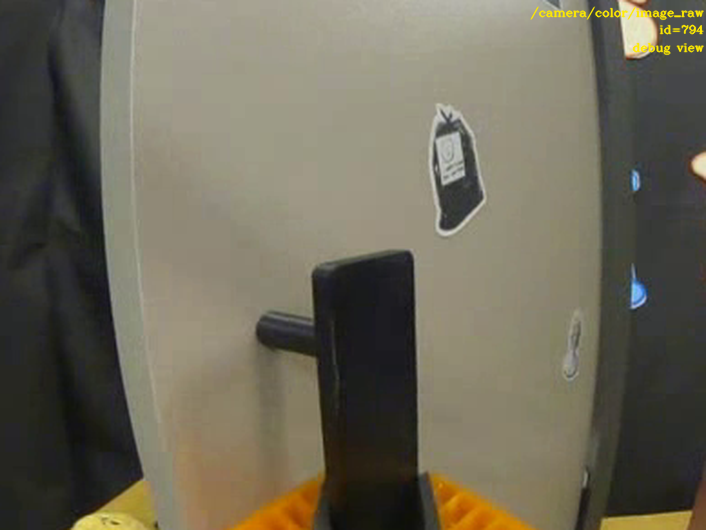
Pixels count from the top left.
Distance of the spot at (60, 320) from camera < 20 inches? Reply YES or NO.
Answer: NO
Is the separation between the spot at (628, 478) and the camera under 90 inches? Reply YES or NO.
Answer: YES
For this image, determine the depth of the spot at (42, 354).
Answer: Estimated at 42.1 inches.
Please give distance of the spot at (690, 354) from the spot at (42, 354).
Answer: Approximately 49.8 inches.
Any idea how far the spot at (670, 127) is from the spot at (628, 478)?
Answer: 31.8 inches
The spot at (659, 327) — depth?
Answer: Looks like 40.2 inches.
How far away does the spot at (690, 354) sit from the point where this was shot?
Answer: It's about 39.2 inches away.
